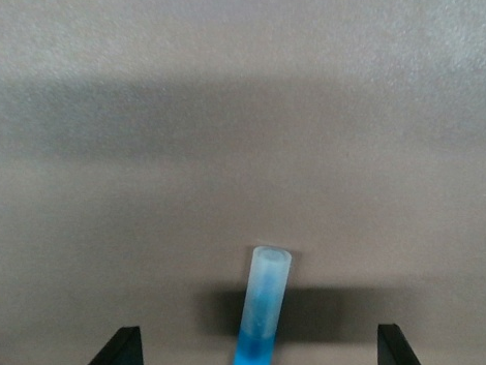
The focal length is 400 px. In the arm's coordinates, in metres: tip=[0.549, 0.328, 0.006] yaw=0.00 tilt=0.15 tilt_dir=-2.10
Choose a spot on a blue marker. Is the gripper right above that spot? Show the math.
Blue marker: pixel (256, 351)
Where the gripper would land: (260, 332)
Gap right in the picture ≈ -0.001 m
Gap up in the picture ≈ -0.004 m
Picture right, in the arm's axes = (cos(yaw), sin(yaw)) = (cos(0.00), sin(0.00)) = (1.000, 0.000)
Picture up, in the arm's axes = (-sin(yaw), cos(yaw)) = (0.000, 1.000)
Move = gap right × picture right + gap up × picture up = -0.001 × (1.000, 0.000) + (-0.004) × (0.000, 1.000) = (-0.001, -0.004) m
Target = tip + move = (0.549, 0.328) + (-0.001, -0.004) = (0.548, 0.324) m
Length of the move = √((-0.001)² + (-0.004)²) = 0.004 m
Lined up (within 0.02 m)? 0.004 < 0.02, so yes
